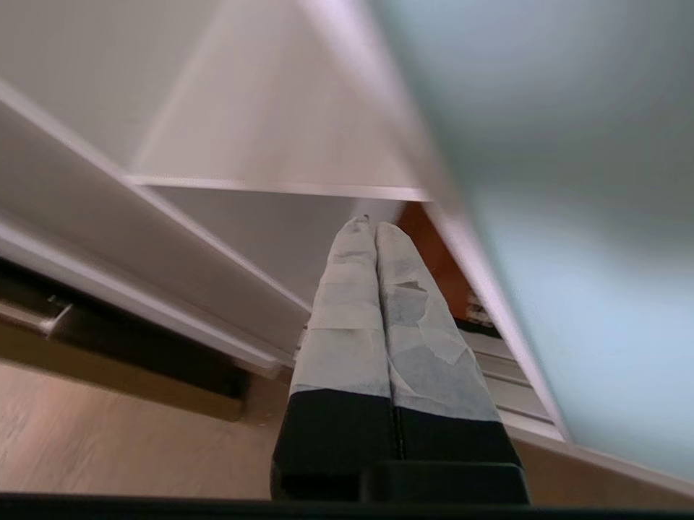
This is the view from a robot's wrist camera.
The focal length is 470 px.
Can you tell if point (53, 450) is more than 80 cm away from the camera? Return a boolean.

true

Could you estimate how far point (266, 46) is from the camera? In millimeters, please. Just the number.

525

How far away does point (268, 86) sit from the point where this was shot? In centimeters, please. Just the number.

48.4

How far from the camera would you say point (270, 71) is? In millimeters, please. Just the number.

495

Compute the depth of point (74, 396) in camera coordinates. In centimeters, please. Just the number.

121.1

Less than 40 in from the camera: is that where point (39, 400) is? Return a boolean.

false

